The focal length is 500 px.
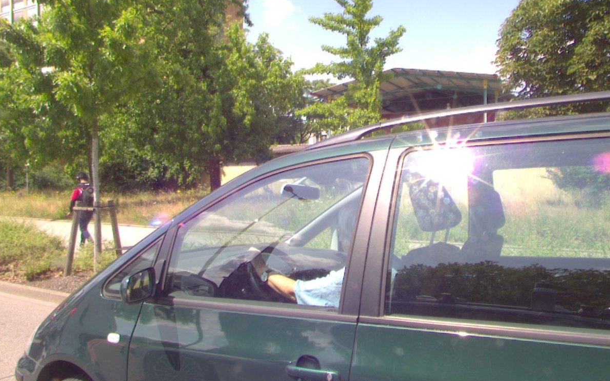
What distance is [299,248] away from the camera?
3477mm

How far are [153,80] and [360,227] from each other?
23.6 feet

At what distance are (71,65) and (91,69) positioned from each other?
0.36 meters

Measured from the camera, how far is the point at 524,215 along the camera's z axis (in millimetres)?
1465

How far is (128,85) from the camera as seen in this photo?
29.4ft

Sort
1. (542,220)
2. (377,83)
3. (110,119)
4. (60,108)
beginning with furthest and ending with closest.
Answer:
(377,83), (110,119), (60,108), (542,220)

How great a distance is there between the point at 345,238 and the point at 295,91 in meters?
14.7

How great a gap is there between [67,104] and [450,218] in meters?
7.08

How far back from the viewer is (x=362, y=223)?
197cm

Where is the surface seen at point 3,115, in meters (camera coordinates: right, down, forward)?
(-10.56, -2.52, 17.78)

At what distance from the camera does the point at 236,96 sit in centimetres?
1925

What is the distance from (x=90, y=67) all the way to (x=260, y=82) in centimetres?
1042

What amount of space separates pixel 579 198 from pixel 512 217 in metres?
0.18

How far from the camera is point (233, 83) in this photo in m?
19.7

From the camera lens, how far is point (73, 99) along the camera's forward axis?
724 cm

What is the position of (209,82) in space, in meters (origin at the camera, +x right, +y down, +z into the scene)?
(-4.28, -4.69, 22.64)

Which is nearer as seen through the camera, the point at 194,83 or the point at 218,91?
the point at 194,83

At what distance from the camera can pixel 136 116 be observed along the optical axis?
20288 millimetres

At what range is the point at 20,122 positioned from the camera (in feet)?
61.0

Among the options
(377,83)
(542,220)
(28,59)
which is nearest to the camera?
(542,220)

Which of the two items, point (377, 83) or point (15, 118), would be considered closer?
point (377, 83)

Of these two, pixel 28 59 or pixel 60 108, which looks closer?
pixel 28 59

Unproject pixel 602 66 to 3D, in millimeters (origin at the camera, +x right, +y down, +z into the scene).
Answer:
(7815, -3124, 13055)
